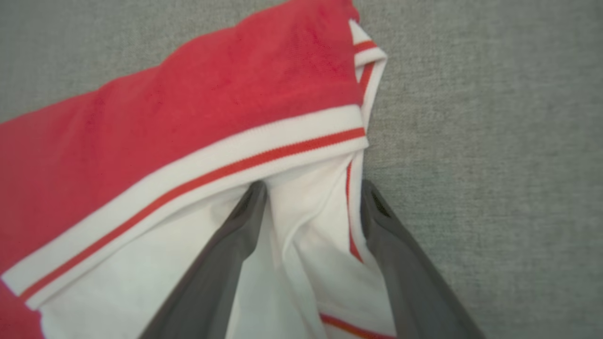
Input: What is the distance between the camera and the white panel near x=292, y=263? [inches] Format: JSON
Output: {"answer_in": 3.6}
Input: Where along the depth axis is the surface at x=531, y=270, counting from the camera? [inches] Format: JSON
Output: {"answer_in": 3.2}
Input: How far does the surface at x=420, y=116 lie from the point of view of this shot? [inches] Format: JSON
Output: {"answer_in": 3.5}
Input: I want to know how far the surface at x=264, y=281 is from the camera. [inches] Format: JSON
Output: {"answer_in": 3.8}
Input: i need the depth for the surface at x=555, y=81
[inches] Format: JSON
Output: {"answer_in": 3.2}
Input: What is the distance between the surface at x=499, y=102 and the white panel near x=292, y=263, measured point to point? [inches] Format: JSON
Output: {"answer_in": 3.9}
Input: Any idea how far the surface at x=420, y=116 is from the surface at x=531, y=270? [inches] Format: JSON
Output: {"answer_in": 2.7}
Input: Estimate the real-world distance between the surface at x=555, y=81 and the surface at x=332, y=138. [inches] Format: JSON
Output: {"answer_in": 3.3}
